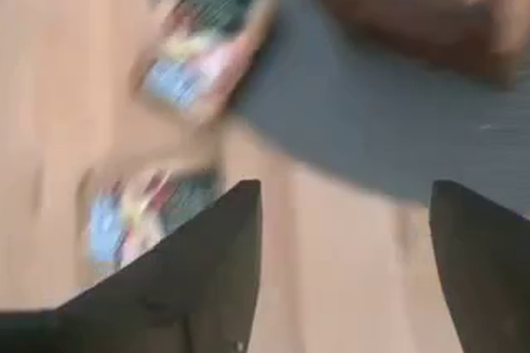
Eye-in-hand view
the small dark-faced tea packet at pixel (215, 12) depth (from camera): 26 cm.
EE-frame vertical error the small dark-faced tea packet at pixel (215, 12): Up 1 cm.
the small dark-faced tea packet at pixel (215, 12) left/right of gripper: Left.
